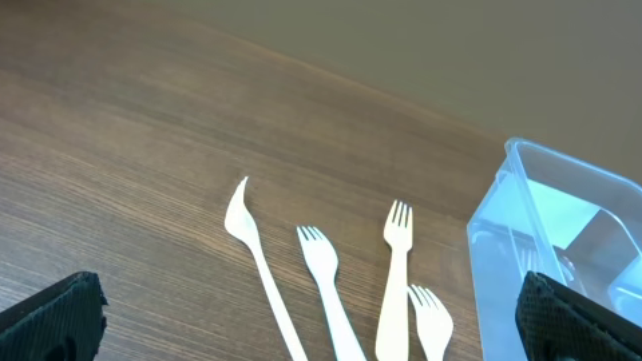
distance from fingertips to the container at pixel (569, 223), in m? Just the number.
=> 0.393
distance from fingertips to the thin white fork at pixel (435, 325), in m? Just the number.
=> 0.236
